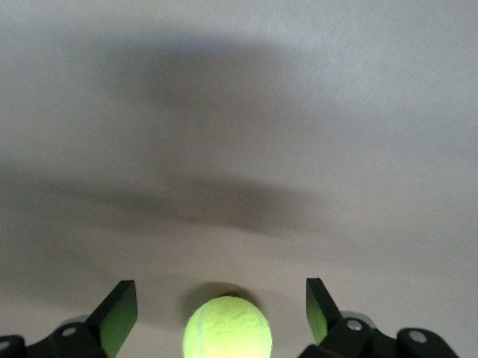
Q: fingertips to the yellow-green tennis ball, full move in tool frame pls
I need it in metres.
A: It's 0.002 m right, 0.054 m down and 0.041 m forward.
